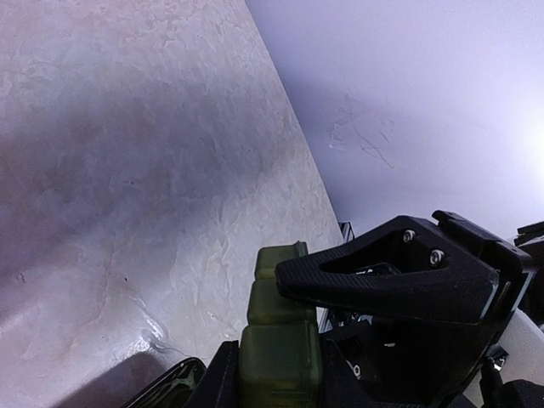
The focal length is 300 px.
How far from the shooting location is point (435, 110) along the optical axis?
0.560 meters

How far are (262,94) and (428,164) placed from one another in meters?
0.412

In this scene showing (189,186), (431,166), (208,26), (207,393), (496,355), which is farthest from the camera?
(431,166)

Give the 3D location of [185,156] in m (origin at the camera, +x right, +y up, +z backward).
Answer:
(-0.082, 0.044, -0.271)

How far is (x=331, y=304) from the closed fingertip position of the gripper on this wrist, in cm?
2.5

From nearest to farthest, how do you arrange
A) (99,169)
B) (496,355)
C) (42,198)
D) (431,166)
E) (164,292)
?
(496,355) → (42,198) → (99,169) → (164,292) → (431,166)

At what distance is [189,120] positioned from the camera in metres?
0.286

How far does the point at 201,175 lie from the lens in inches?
11.19

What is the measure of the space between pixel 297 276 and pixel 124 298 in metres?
0.139

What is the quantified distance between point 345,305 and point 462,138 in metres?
0.639

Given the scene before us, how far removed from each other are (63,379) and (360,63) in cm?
67.2

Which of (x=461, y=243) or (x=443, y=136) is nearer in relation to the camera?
(x=461, y=243)

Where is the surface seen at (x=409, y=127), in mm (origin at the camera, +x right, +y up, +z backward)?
(297, 169, -597)

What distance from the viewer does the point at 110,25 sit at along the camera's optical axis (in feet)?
0.684

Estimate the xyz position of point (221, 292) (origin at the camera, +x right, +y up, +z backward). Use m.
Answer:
(-0.048, -0.081, -0.267)

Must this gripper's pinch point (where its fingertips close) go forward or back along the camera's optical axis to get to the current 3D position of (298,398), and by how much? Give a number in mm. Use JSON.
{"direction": "back", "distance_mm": 25}

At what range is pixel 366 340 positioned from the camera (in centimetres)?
14.3

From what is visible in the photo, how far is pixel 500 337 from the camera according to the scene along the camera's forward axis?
0.317 feet

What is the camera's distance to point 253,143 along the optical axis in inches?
15.61

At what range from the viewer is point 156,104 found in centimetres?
24.9

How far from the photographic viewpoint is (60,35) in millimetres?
162

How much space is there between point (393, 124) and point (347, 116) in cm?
10.6

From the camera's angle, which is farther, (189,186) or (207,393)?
(189,186)

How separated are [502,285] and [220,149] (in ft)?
0.951

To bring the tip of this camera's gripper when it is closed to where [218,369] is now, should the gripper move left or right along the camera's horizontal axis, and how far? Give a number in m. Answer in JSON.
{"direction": "left", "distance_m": 0.017}

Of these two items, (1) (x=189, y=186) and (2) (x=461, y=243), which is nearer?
(2) (x=461, y=243)

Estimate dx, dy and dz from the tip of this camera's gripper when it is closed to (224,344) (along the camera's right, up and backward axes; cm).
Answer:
(-1.7, 0.6, 0.6)
